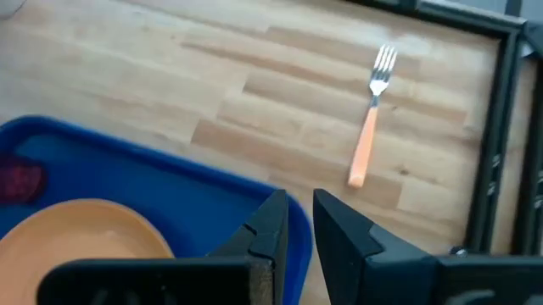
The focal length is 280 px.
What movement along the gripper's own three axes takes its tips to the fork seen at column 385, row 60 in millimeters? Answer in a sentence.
I'd say 148 mm to the right, 43 mm up and 325 mm forward.
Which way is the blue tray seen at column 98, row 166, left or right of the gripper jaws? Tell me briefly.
Left, no doubt.
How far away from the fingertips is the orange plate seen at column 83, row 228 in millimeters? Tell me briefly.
About 369 mm.
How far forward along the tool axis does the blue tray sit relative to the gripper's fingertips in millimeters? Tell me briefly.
Looks like 252 mm.
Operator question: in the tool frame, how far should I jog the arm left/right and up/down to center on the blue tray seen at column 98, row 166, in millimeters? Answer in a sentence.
The alignment correction needed for the blue tray seen at column 98, row 166 in the gripper frame is 257 mm to the left and 94 mm down.
